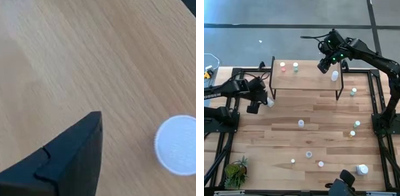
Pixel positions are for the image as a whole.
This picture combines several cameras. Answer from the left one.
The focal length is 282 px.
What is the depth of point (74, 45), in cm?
20.6
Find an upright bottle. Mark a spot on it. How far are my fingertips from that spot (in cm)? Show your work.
Where the fingertips would meet: at (160, 122), depth: about 10.9 cm
Upright bottle: at (183, 146), depth: about 12.6 cm
Ahead = object depth - fingertip depth = 12.6 - 10.9 = 1.7 cm
Right of the fingertips: about 1.2 cm
Down from the fingertips: about 1.4 cm
Straight-line distance = sqrt(ahead^2 + right^2 + down^2) = sqrt(1.7^2 + 1.2^2 + 1.4^2) = 2.5 cm
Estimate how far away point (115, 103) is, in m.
0.195
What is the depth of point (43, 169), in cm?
6.2
